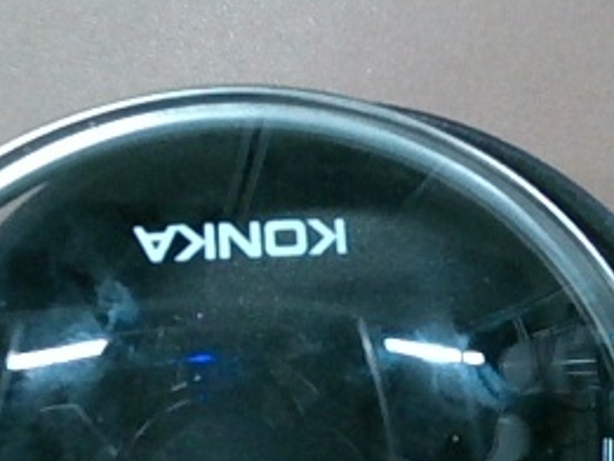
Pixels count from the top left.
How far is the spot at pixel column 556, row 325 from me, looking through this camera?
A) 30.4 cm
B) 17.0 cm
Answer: B
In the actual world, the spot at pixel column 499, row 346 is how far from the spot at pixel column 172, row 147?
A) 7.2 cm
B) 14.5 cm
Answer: A
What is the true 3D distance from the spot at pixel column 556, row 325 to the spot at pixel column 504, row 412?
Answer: 1.9 cm
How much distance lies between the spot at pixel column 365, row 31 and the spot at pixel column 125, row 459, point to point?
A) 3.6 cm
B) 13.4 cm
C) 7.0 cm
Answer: B
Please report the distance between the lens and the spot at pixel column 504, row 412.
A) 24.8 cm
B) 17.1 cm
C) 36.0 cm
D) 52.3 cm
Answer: B
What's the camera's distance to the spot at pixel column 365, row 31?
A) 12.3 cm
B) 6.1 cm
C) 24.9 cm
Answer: C
